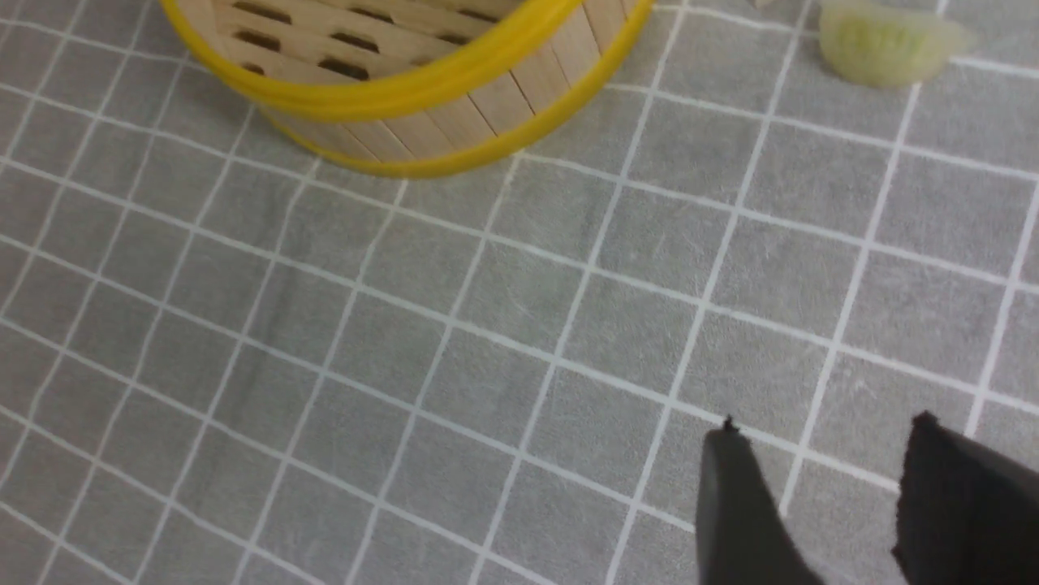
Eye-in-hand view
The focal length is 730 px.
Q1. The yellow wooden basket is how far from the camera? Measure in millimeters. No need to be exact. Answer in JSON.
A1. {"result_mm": 272}

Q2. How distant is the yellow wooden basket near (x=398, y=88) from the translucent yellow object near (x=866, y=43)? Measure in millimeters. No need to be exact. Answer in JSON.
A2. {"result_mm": 173}

